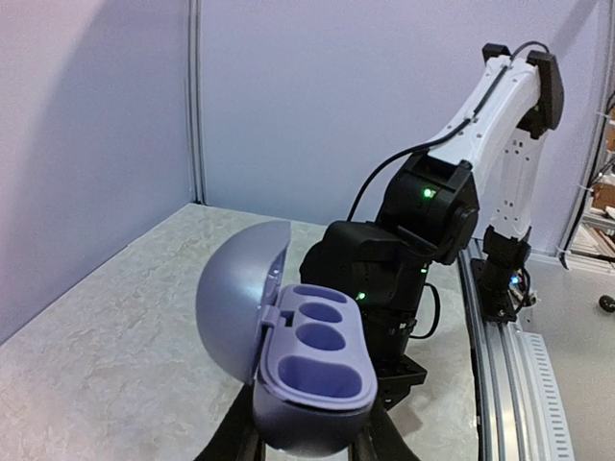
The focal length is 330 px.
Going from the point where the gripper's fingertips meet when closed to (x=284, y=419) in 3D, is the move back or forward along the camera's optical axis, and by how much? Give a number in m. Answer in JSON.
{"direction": "back", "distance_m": 0.034}

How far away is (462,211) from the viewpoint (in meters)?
0.249

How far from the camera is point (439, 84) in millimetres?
631

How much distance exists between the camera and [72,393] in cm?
32.1

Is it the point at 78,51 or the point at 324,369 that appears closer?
the point at 324,369

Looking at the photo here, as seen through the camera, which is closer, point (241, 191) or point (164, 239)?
point (164, 239)

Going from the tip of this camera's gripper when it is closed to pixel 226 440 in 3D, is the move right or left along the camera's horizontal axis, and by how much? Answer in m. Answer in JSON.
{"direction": "left", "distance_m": 0.018}

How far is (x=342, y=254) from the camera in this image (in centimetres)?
23.2

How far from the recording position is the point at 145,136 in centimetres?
68.5

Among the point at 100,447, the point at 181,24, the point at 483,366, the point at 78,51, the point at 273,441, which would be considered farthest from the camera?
the point at 181,24

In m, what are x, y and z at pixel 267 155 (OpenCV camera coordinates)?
(-0.096, -0.184, 0.832)

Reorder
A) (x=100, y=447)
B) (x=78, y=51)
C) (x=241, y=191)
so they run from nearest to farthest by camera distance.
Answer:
(x=100, y=447) < (x=78, y=51) < (x=241, y=191)

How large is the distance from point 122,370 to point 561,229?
3.174ft

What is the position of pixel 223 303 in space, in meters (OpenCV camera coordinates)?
(-0.020, 0.018, 0.076)

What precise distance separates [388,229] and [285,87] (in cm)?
57.6

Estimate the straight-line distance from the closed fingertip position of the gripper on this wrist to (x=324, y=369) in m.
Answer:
0.032

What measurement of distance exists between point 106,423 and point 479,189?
489 millimetres

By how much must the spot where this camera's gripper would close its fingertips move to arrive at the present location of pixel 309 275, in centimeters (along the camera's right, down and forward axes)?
(0.4, -1.4, 16.3)

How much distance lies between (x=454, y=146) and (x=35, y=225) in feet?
2.078

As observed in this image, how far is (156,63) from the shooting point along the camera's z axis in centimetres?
65.2

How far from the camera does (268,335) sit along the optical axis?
3.01 inches

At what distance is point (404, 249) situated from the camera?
253 millimetres

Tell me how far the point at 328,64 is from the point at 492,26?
0.388m

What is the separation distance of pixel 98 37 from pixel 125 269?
1.532ft

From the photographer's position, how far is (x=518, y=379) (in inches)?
14.60

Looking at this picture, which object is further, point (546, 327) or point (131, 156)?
point (131, 156)

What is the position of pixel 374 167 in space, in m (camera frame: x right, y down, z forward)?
(0.165, -0.139, 0.759)
